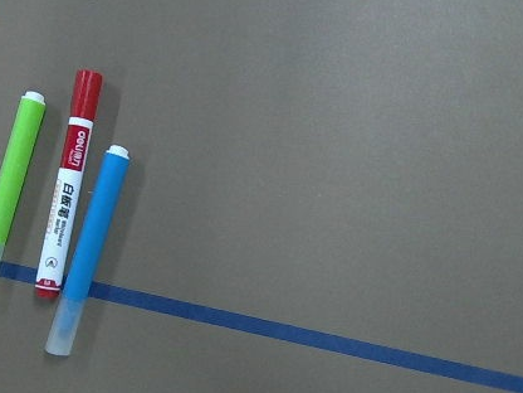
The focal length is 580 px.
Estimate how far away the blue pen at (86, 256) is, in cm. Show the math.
True span ~ 13.3 cm
Edges: (56, 354), (120, 147)
Span in the image = sqrt((120 - 56)**2 + (354 - 147)**2) = 217 px
Depth = focal length * true span / span in the image = 580 * 13.3 / 217 = 35.5 cm
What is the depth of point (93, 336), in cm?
36.6
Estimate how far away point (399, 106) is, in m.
0.369
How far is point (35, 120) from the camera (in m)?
0.369
